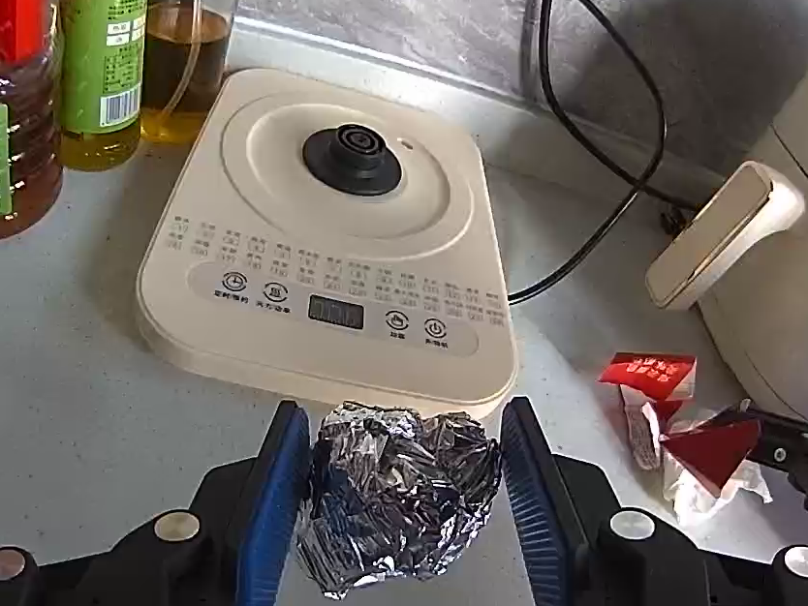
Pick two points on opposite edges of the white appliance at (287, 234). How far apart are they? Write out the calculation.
Actual size ≈ 16.8 cm
Edge pixels: (168, 204), (505, 289)
Apparent size = √((505 − 168)² + (289 − 204)²) = 348 px
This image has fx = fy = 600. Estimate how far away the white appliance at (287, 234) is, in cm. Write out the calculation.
Depth = focal length × actual size / apparent size = 600 × 16.8 / 348 = 29.0 cm
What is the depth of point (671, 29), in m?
0.375
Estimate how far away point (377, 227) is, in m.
0.297
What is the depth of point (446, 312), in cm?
27.3
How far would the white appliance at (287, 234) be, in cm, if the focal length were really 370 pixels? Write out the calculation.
Depth = focal length × actual size / apparent size = 370 × 16.8 / 348 = 17.9 cm
